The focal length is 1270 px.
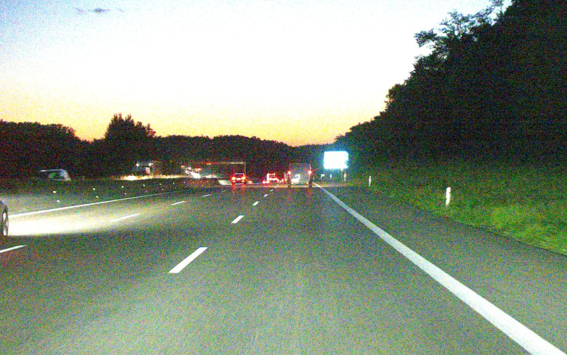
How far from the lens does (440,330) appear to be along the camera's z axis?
12.3 meters

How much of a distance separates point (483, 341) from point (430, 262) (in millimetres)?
9854

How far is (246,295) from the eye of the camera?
15494 millimetres

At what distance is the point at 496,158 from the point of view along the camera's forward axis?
74.6m

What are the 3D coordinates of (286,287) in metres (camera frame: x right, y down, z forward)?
(0.05, 1.43, 16.60)

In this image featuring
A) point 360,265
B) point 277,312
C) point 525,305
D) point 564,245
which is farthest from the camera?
point 564,245

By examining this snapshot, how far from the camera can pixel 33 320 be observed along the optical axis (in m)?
12.7

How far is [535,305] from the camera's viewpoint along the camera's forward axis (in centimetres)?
1480

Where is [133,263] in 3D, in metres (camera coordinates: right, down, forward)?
(-2.42, 1.37, 20.44)

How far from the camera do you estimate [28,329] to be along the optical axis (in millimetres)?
12123

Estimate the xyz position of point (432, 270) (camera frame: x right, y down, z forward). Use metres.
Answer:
(2.31, 1.43, 19.60)

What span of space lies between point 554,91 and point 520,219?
994 inches

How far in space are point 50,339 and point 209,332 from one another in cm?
151

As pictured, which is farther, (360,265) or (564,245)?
(564,245)

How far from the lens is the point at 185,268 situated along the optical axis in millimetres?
19492

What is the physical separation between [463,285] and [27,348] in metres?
7.92

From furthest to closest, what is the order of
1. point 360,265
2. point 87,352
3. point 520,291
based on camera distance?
point 360,265, point 520,291, point 87,352

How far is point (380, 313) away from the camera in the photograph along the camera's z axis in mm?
13613

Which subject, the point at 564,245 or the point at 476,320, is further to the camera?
the point at 564,245

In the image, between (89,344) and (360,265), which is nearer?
(89,344)

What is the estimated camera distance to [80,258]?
21.2 meters

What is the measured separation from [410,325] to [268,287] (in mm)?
4208

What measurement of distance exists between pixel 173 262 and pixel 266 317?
24.3 ft
